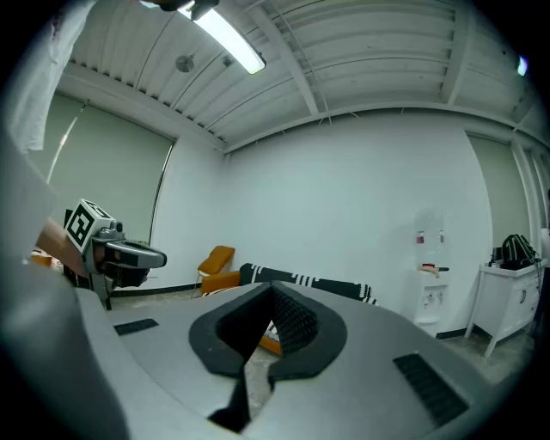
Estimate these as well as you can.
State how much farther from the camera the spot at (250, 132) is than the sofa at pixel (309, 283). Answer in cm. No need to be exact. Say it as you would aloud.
Eighty centimetres.

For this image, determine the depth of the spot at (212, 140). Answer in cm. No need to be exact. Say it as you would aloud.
Two hundred seventeen centimetres.

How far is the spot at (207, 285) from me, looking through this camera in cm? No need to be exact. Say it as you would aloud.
One hundred twenty-three centimetres.

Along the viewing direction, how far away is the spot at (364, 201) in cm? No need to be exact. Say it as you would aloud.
One hundred eighteen centimetres.

